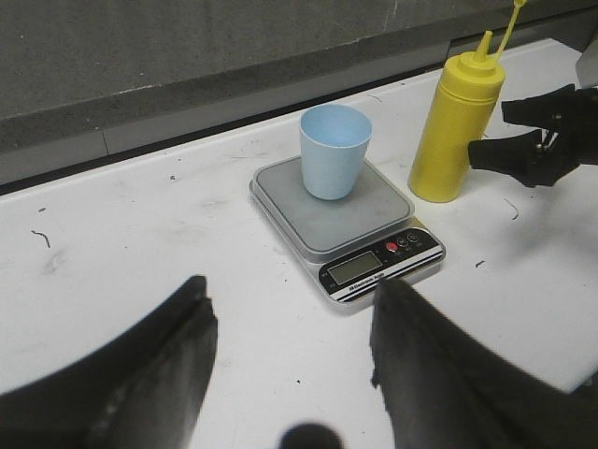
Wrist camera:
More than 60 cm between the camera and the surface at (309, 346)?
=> nope
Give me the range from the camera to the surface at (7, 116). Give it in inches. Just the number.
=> 19
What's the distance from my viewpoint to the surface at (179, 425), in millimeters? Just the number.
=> 92
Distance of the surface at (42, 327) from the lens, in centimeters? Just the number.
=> 42
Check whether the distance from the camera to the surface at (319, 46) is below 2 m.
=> yep
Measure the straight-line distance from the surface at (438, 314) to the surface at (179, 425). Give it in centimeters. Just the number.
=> 6
